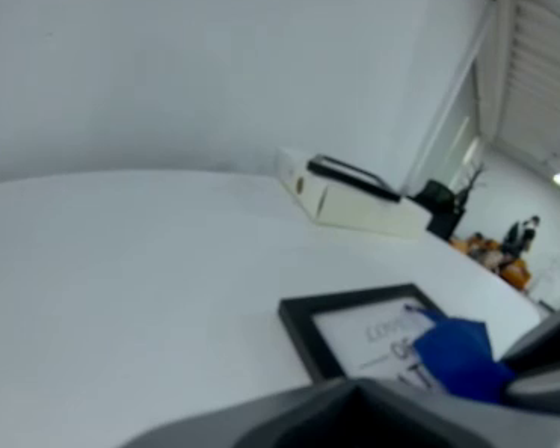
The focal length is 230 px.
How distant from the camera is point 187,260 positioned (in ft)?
0.640

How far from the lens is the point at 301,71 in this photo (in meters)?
0.573

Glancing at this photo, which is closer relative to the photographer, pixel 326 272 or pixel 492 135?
pixel 326 272

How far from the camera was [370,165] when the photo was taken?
1.036 meters

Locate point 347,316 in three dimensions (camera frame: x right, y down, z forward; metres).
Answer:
(0.047, 0.067, 0.152)

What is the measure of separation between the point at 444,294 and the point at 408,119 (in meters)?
1.158

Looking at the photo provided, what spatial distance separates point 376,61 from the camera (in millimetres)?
701

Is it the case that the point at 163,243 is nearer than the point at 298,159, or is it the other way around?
the point at 163,243

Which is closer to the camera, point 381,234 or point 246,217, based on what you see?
point 246,217

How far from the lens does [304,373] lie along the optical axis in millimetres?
114

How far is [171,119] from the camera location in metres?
0.452

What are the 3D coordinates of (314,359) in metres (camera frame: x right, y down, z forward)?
(0.015, 0.073, 0.109)

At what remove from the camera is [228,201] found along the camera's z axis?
1.085 ft

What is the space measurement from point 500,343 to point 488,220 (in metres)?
4.581

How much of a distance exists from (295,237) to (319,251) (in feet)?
0.116

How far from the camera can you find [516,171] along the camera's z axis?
2744 millimetres

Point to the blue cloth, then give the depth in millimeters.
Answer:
[459,355], 96 millimeters

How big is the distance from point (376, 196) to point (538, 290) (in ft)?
16.685
